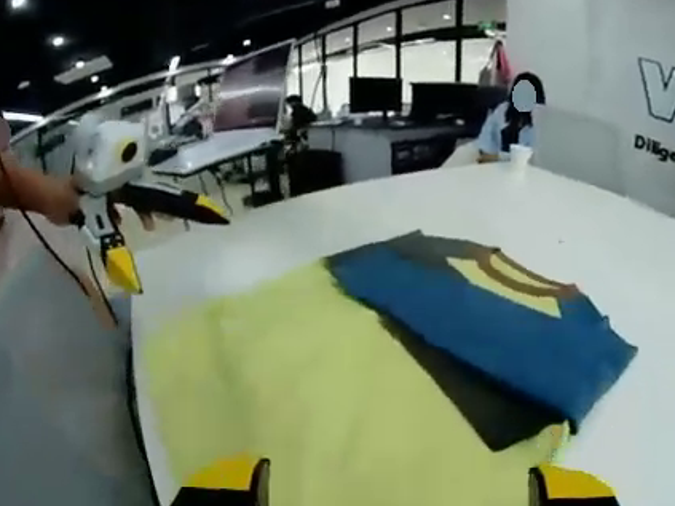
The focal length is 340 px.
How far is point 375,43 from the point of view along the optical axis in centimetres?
432.0

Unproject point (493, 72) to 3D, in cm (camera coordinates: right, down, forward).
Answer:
(112.7, -147.5, 217.8)

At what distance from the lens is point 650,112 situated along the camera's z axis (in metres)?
1.477

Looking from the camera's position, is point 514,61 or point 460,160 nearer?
point 460,160

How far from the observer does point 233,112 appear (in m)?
0.856

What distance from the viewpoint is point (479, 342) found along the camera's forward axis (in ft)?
0.846

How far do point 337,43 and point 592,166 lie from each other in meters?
5.208

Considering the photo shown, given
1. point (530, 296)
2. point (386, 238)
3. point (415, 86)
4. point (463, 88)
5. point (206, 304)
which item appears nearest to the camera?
point (530, 296)

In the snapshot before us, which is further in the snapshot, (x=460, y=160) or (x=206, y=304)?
(x=460, y=160)

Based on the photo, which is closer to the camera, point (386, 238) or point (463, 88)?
point (386, 238)

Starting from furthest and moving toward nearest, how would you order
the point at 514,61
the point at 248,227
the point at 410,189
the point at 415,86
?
the point at 415,86 → the point at 514,61 → the point at 410,189 → the point at 248,227

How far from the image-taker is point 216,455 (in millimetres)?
191

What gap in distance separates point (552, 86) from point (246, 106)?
2.394m

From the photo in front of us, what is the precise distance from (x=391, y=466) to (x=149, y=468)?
18.9 cm

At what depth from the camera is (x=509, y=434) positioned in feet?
0.584

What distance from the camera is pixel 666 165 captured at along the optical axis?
147.3 cm

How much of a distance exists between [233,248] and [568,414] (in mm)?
480

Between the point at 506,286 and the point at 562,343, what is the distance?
10.8cm

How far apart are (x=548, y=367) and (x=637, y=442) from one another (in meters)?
0.100

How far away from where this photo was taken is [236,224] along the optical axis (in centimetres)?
61.5

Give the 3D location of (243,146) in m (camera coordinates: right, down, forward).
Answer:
(-0.215, -0.243, 0.715)

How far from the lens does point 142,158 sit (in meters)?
0.311

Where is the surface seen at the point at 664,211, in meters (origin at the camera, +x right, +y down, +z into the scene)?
(2.266, -0.440, 1.555)
